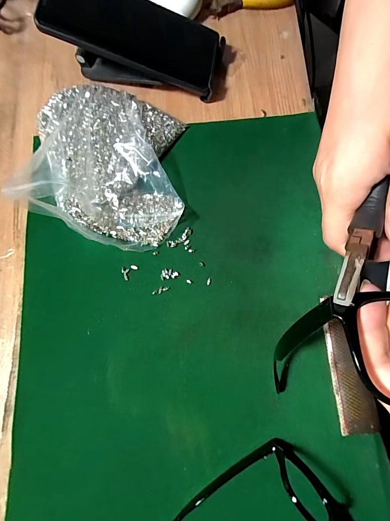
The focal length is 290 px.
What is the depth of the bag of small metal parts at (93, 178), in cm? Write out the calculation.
Edges: (37, 130), (184, 205)
True span ≈ 16.6 cm
Apparent span = √((184 - 37)² + (205 - 130)²) = 165 px
Distance from the camera = focal length × true span / apparent span = 290 × 16.6 / 165 = 29.2 cm
